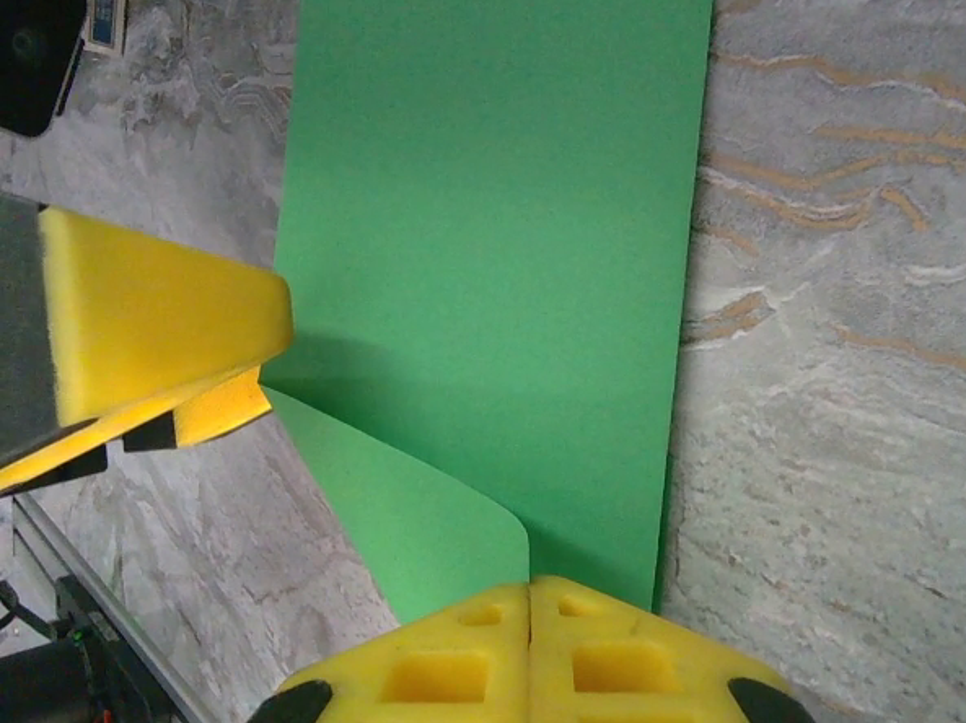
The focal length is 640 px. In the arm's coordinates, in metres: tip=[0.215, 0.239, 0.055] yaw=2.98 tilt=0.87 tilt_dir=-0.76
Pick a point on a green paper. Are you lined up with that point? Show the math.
Green paper: pixel (483, 248)
Going straight down, the gripper lands at: (675, 553)
Error right in the picture ≈ -0.042 m
Error up in the picture ≈ 0.063 m
Picture right, in the arm's axes = (cos(yaw), sin(yaw)) = (cos(2.98), sin(2.98)) = (-0.987, 0.161)
Picture up, in the arm's axes = (-sin(yaw), cos(yaw)) = (-0.161, -0.987)
Move = error right × picture right + error up × picture up = -0.042 × (-0.987, 0.161) + 0.063 × (-0.161, -0.987) = (0.031, -0.069) m
New position = tip + move = (0.215, 0.239) + (0.031, -0.069) = (0.246, 0.170) m
Length of the move = √(0.031² + (-0.069)²) = 0.076 m
Lined up (within 0.02 m)? 0.076 ≥ 0.02, so no
